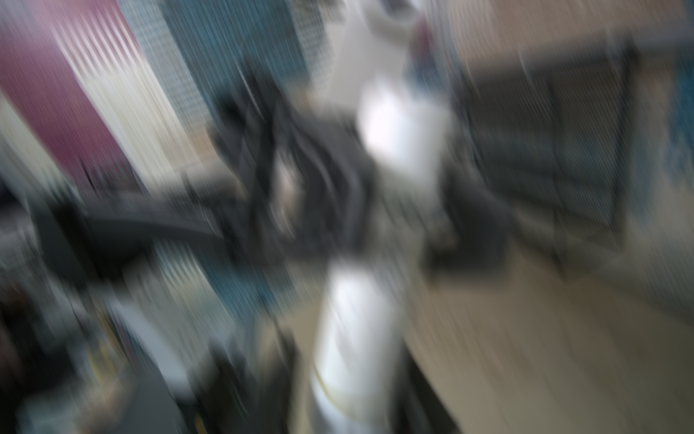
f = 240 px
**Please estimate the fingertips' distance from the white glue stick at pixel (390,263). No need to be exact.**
Around 2 inches

